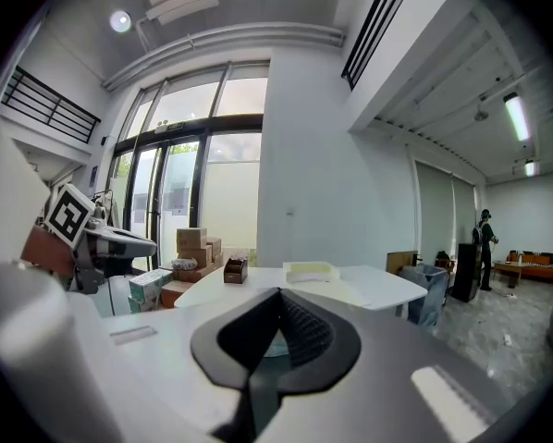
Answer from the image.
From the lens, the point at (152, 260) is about 1.81 metres away.
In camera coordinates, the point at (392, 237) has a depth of 1.56 metres.
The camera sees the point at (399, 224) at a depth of 1.57 metres.
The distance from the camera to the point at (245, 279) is 0.77 metres.
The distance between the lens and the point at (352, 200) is 1.57 metres.
